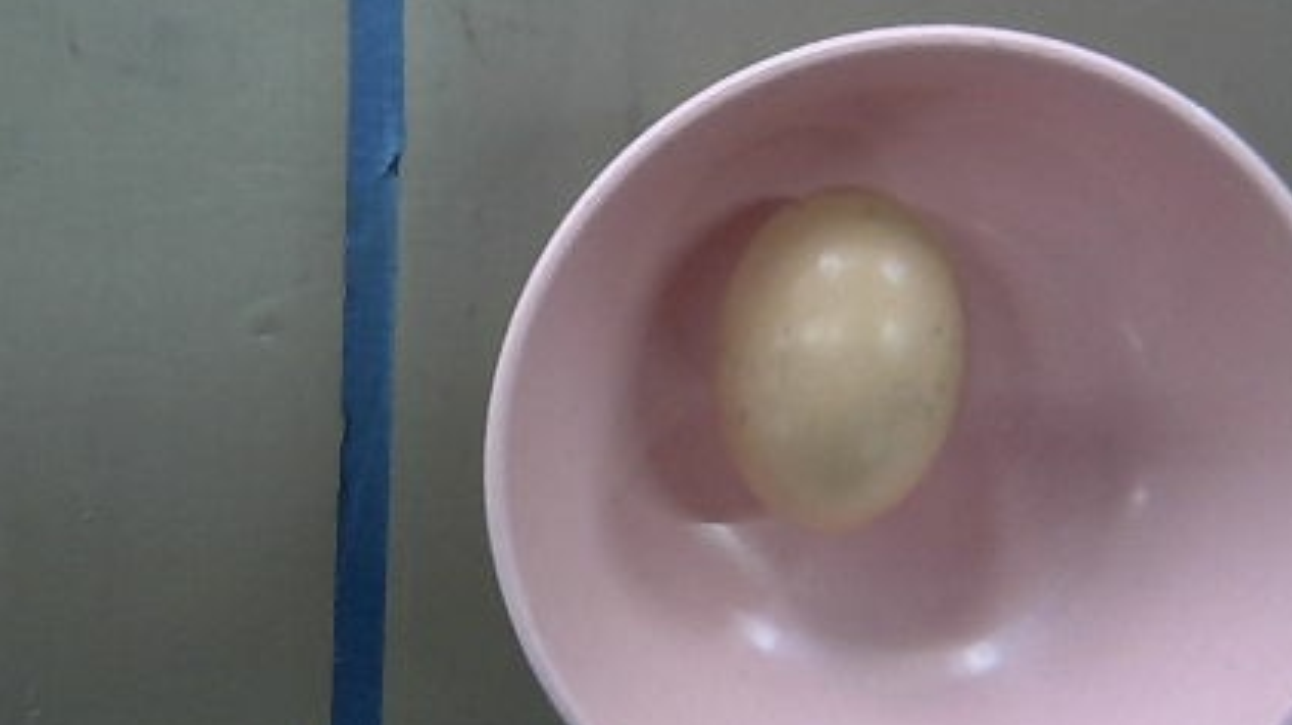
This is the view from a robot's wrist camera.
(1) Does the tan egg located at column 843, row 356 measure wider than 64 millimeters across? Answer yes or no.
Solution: no
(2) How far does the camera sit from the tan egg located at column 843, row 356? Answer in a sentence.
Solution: The camera sees the tan egg located at column 843, row 356 at a depth of 232 millimeters.
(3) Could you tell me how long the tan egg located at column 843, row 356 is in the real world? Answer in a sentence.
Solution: The longest side of the tan egg located at column 843, row 356 is approximately 58 millimeters.
